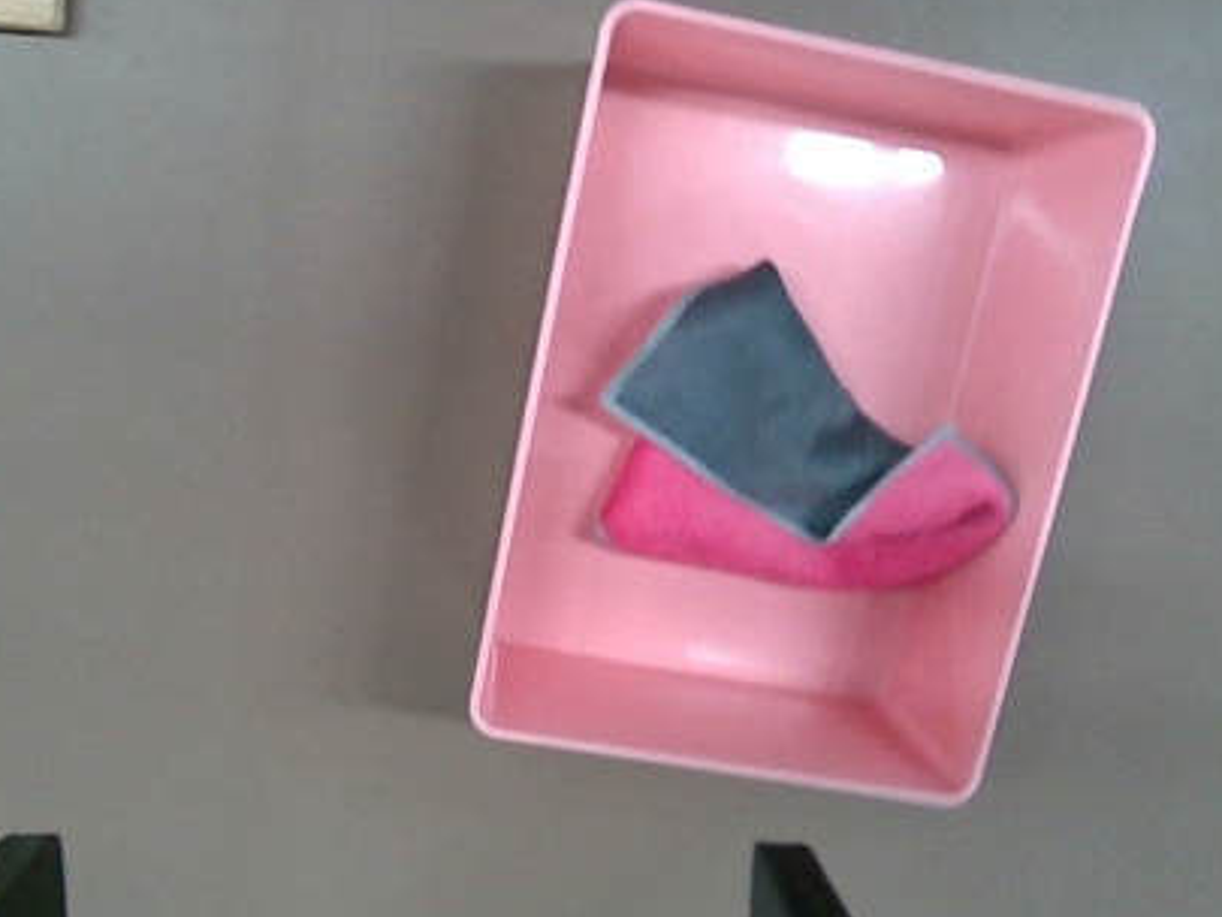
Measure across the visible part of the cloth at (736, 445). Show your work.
Physical size ≈ 17.5 cm
Endpoints: (635, 354), (893, 586)
Size in pixels = √((893 − 635)² + (586 − 354)²) = 347 px
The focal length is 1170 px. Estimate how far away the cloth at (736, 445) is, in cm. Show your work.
Distance from the camera = focal length × physical size ÷ size in pixels = 1170 × 17.5 ÷ 347 = 59.0 cm
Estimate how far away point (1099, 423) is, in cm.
61.5
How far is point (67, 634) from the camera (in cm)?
60.5
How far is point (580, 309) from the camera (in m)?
0.589
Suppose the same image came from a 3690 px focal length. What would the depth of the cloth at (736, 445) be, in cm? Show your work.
Distance from the camera = focal length × physical size ÷ size in pixels = 3690 × 17.5 ÷ 347 = 186.1 cm
